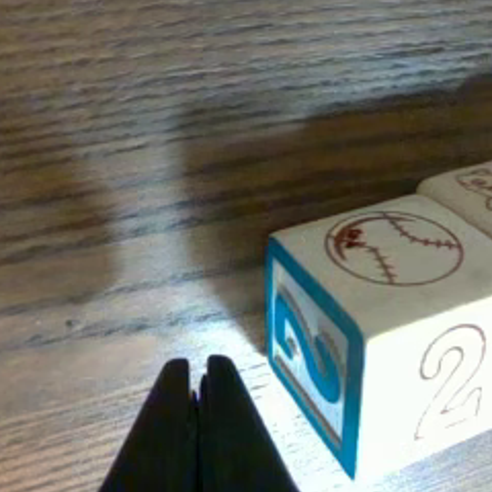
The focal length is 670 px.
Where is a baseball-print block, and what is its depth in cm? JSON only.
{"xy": [400, 298], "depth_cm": 9.1}
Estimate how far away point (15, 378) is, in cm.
10.6
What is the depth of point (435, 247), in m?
0.101
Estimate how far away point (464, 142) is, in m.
0.123
